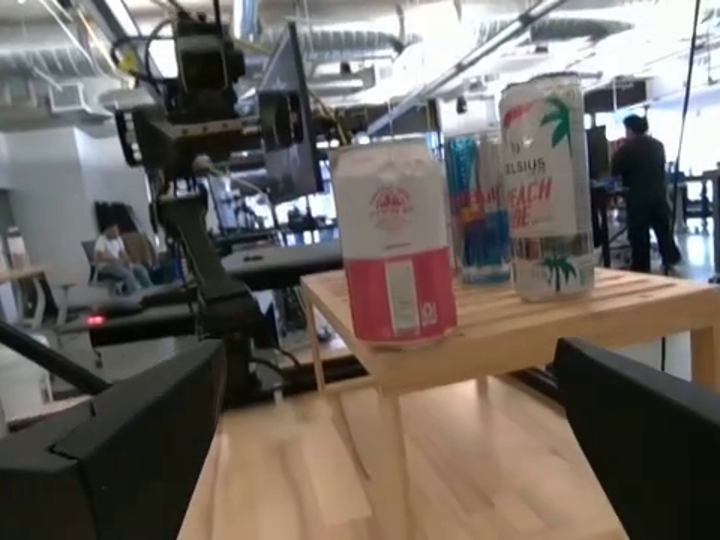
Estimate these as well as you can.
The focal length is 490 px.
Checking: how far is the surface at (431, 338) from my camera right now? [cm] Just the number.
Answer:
28.9
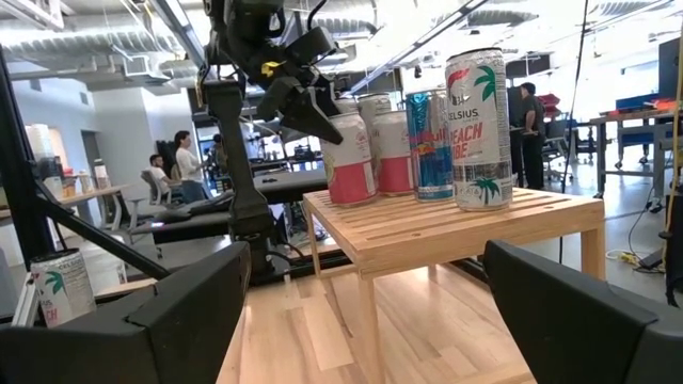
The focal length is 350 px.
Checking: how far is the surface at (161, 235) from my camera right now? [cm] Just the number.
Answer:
111.6
